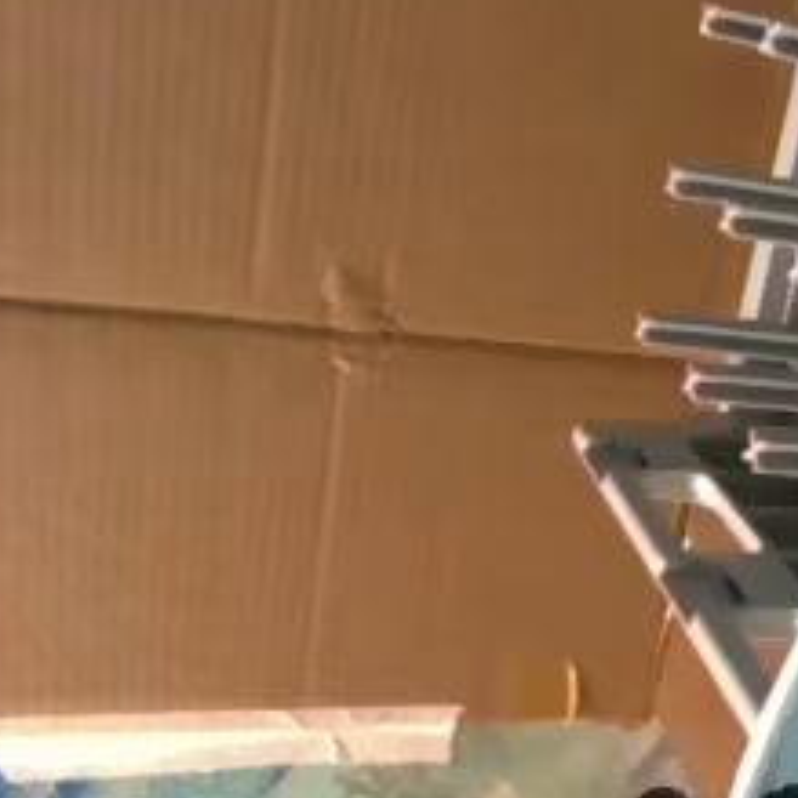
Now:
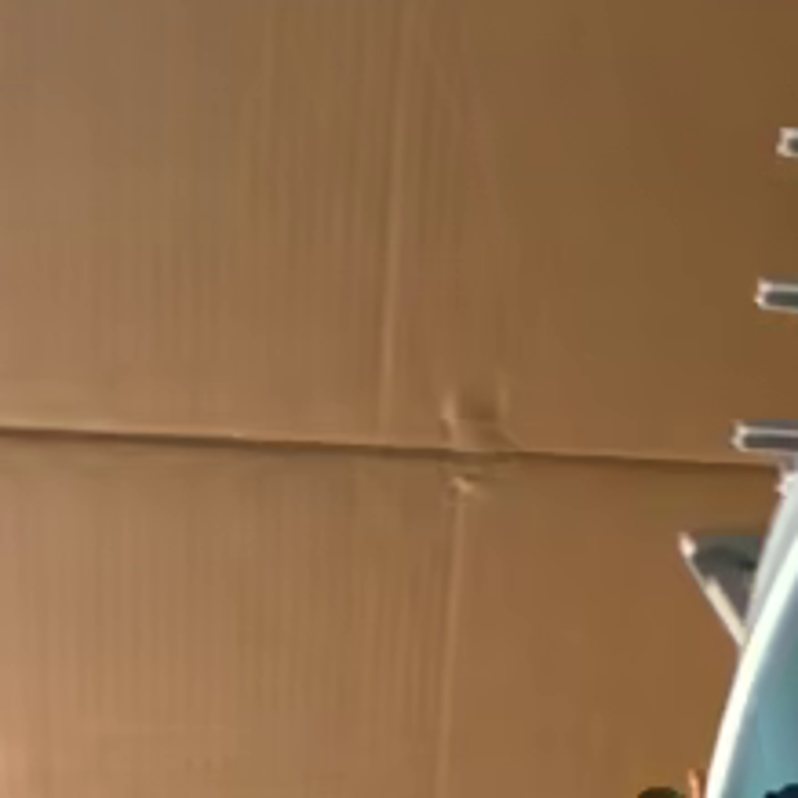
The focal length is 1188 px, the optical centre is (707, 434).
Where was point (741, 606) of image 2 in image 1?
[637, 505]
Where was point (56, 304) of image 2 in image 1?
out of view
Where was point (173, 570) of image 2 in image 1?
[21, 444]
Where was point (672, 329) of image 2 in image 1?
[570, 212]
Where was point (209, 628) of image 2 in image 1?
[62, 507]
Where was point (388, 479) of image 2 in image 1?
[261, 355]
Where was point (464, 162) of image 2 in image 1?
[353, 16]
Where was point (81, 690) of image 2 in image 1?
out of view
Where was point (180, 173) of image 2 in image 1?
[28, 5]
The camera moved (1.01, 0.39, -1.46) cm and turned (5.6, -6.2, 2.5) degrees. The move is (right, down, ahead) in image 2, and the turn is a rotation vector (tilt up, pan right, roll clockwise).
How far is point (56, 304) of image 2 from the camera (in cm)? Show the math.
Same point in image 1: out of view, so can't triangulate
Depth ≈ 46.7 cm
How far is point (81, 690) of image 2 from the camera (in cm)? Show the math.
Same point in image 1: out of view, so can't triangulate
Depth ≈ 51.9 cm
